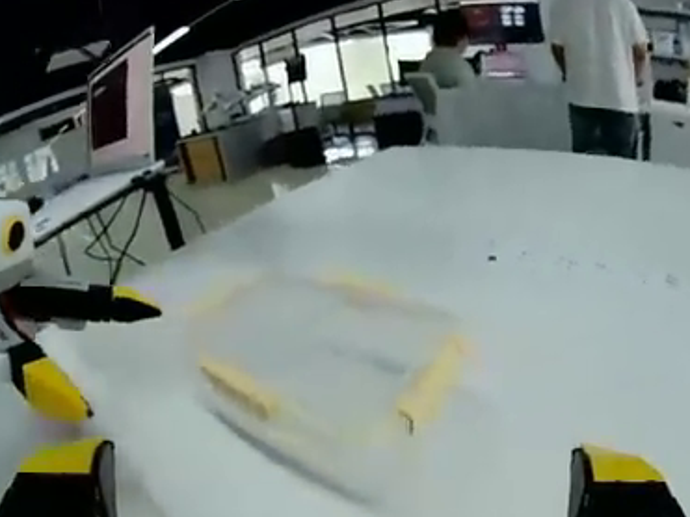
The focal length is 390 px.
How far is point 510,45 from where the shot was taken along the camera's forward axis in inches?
115.36

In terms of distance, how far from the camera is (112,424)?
27.4 centimetres

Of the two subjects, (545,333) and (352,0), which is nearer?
(545,333)

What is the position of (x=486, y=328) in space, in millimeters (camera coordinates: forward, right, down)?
(318, 121, 58)

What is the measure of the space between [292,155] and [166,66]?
272.2cm

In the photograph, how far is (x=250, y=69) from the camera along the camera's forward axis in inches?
214.73

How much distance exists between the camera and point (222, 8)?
4644 millimetres

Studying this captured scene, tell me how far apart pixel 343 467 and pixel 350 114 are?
5.10 m

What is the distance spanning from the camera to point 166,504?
0.20 meters

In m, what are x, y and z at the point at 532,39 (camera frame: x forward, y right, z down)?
(2.783, 1.644, -1.924)

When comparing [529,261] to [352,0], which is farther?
[352,0]

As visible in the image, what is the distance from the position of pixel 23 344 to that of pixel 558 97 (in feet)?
4.54

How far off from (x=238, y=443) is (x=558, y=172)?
2.442 feet

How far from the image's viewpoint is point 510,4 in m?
2.71

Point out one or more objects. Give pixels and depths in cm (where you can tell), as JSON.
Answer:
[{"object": "container", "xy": [328, 365]}, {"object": "stand", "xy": [125, 105], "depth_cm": 61.2}]

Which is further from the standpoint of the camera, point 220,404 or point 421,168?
point 421,168

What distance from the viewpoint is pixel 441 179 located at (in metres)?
0.75

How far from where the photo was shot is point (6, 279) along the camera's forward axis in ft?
0.69
